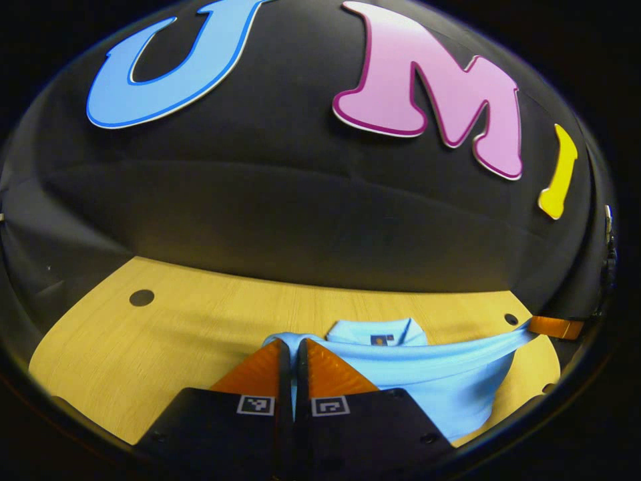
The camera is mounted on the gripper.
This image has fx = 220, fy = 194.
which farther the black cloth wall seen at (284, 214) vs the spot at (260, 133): The black cloth wall seen at (284, 214).
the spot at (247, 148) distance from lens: 218 mm.
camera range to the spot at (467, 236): 317 mm.
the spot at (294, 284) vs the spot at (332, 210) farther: The spot at (294, 284).
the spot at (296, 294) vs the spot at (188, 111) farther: The spot at (296, 294).
